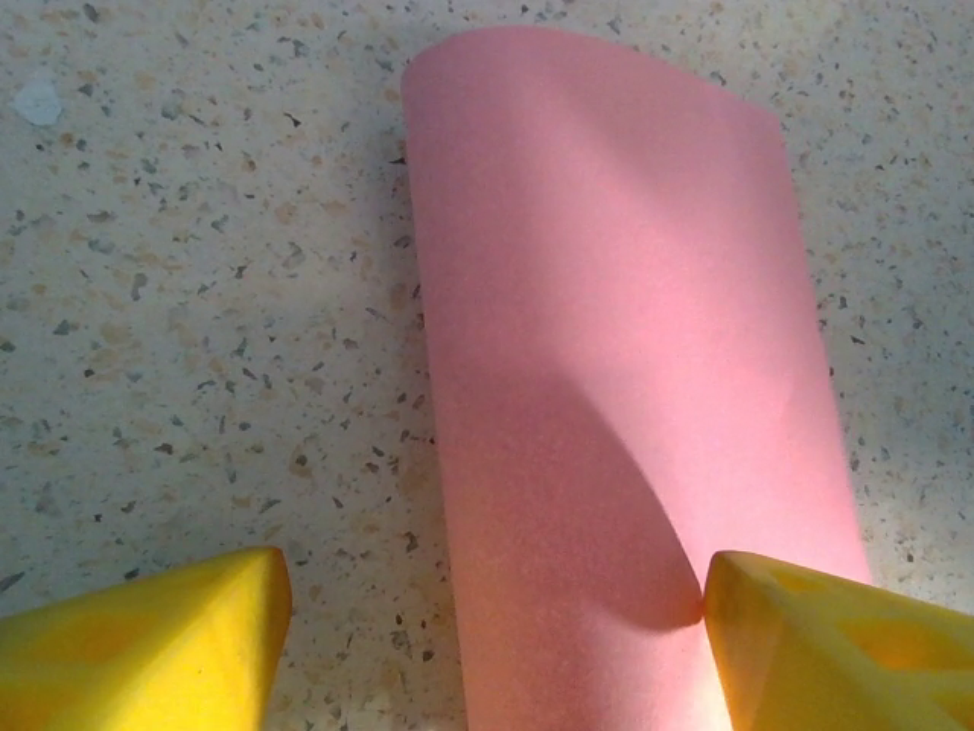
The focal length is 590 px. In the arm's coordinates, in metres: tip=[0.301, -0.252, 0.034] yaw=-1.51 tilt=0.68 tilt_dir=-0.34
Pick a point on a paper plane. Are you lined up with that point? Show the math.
Paper plane: pixel (609, 381)
Where the gripper would land, going straight down: (494, 582)
Offset right in the picture ≈ 0.014 m
Offset up in the picture ≈ 0.031 m
Picture right, in the arm's axes = (cos(yaw), sin(yaw)) = (cos(-1.51), sin(-1.51)) = (0.061, -0.998)
Picture up, in the arm's axes = (-sin(yaw), cos(yaw)) = (0.998, 0.061)
Move = offset right × picture right + offset up × picture up = 0.014 × (0.061, -0.998) + 0.031 × (0.998, 0.061) = (0.032, -0.012) m
Goal = tip + move = (0.301, -0.252) + (0.032, -0.012) = (0.333, -0.264) m
Distance to move = √(0.032² + (-0.012)²) = 0.034 m
Lined up (within 0.02 m)? 0.034 ≥ 0.02, so no
